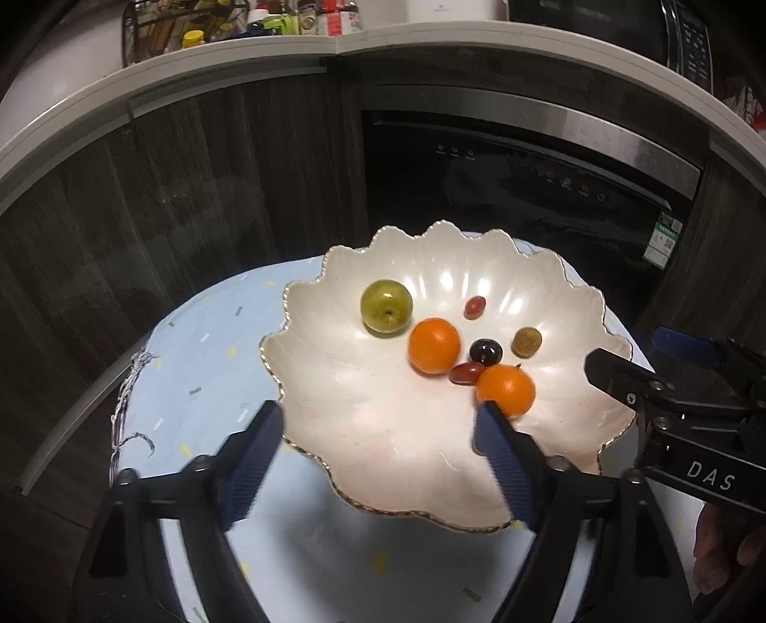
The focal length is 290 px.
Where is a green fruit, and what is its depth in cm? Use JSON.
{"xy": [387, 301], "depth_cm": 25.3}
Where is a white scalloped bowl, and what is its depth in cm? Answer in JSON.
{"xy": [389, 433], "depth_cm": 20.9}
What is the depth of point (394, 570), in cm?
14.3
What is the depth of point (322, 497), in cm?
18.2
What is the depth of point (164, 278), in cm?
36.4
